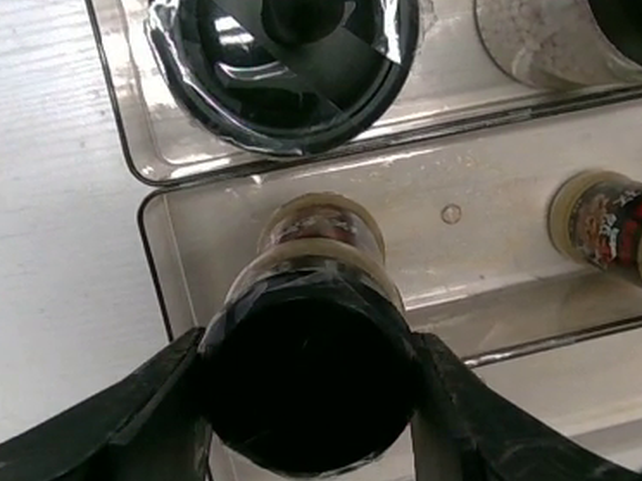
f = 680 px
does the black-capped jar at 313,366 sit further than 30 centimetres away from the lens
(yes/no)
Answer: no
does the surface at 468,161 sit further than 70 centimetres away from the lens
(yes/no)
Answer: no
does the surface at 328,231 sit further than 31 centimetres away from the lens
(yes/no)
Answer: no
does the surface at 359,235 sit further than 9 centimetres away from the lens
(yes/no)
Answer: yes
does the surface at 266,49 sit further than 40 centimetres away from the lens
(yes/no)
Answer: no
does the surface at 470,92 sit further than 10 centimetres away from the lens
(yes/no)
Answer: yes
